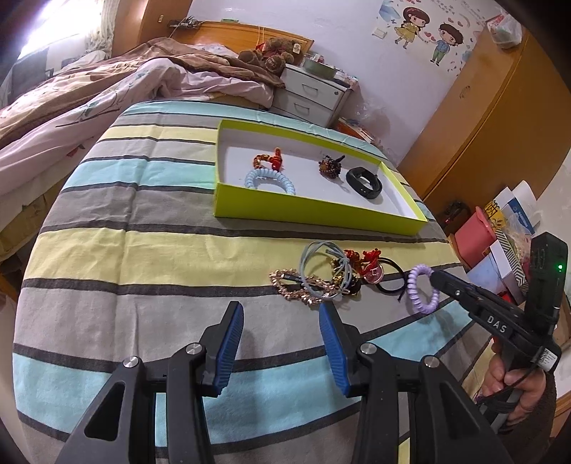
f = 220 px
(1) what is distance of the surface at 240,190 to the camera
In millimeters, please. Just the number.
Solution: 161
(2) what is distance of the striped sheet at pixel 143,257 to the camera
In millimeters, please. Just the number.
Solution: 132
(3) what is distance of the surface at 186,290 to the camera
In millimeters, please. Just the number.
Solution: 134
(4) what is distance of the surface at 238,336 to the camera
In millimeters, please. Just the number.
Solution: 104
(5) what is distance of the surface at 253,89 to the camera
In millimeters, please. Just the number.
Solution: 885
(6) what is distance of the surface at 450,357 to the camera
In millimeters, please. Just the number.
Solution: 173
